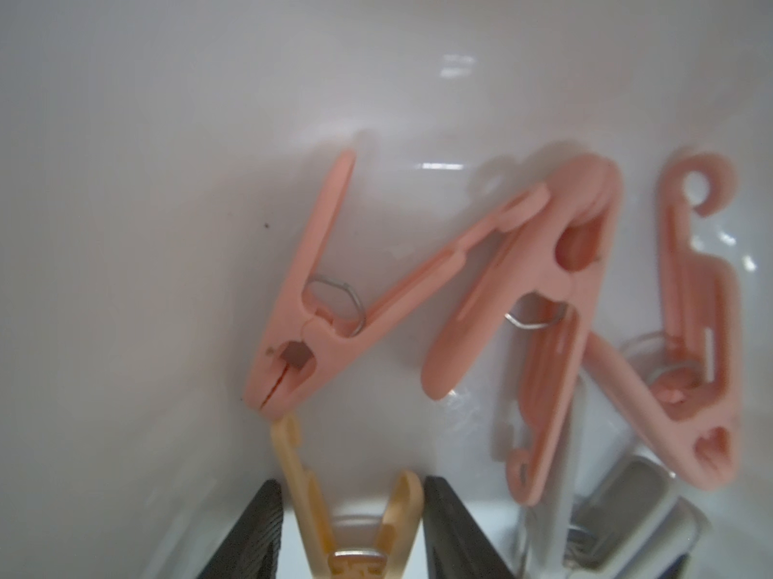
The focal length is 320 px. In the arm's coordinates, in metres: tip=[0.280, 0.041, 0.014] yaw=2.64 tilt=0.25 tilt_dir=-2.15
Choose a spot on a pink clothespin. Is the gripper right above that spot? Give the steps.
Pink clothespin: pixel (680, 411)
Where the gripper would land: (354, 489)
Offset right in the picture ≈ 0.079 m
Offset up in the picture ≈ 0.031 m
Picture right, in the arm's axes = (cos(yaw), sin(yaw)) = (cos(2.64), sin(2.64)) = (-0.877, 0.481)
Picture up, in the arm's axes = (-sin(yaw), cos(yaw)) = (-0.481, -0.877)
Move = offset right × picture right + offset up × picture up = 0.079 × (-0.877, 0.481) + 0.031 × (-0.481, -0.877) = (-0.084, 0.011) m
New position = tip + move = (0.280, 0.041) + (-0.084, 0.011) = (0.196, 0.052) m
Length of the move = √((-0.084)² + 0.011²) = 0.085 m
Lined up (within 0.02 m)? 0.085 ≥ 0.02, so no
